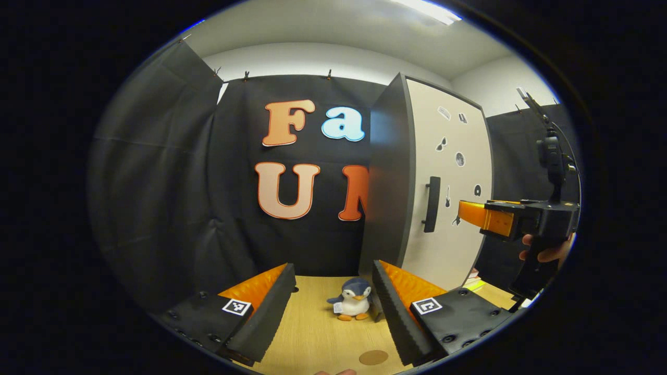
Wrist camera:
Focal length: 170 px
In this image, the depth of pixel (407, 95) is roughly 34.9 cm.
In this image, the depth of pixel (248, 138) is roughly 78.2 cm.
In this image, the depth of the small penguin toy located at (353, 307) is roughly 44.5 cm.
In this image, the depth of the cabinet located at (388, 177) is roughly 47.7 cm.
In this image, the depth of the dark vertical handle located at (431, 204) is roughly 32.4 cm.
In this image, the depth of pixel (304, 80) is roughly 82.1 cm.
